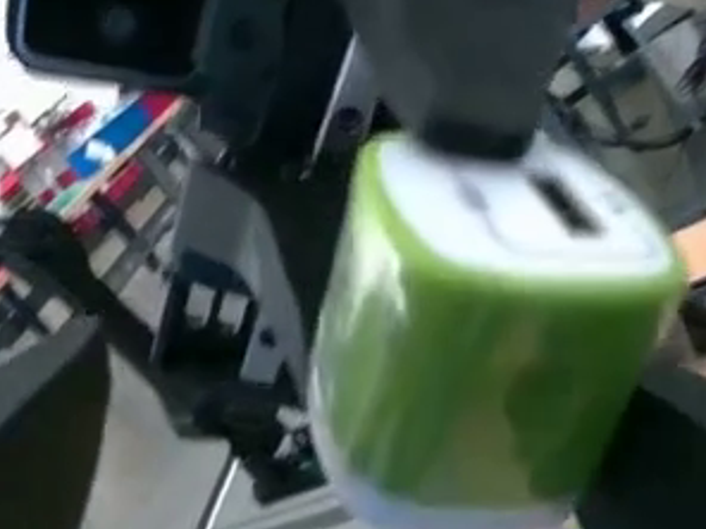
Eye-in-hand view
**Question:** Which one's further back, the surface at column 680, row 158 or the surface at column 487, row 48?
**Answer:** the surface at column 680, row 158

**Question:** What distance is the surface at column 368, row 13 from the camera at (meters)?
**Answer:** approximately 0.102 metres

**Question:** Distance of the surface at column 578, row 370 from the lens (meters)?
**Answer:** approximately 0.078 metres

**Question:** Give me the range from the camera to the surface at column 456, row 55. Give it in meters.
**Answer:** approximately 0.091 metres

**Question:** Work out how far the surface at column 87, row 282 is from the camera's viewpoint. Give it in meters.
**Answer:** approximately 0.920 metres

**Question:** the surface at column 490, row 175 further than 0.04 metres from cam
(Y/N)
**Answer:** Y

**Question:** what is distance between the surface at column 578, row 370 and the surface at column 456, row 55
Give it in meters.
**Answer:** approximately 0.038 metres

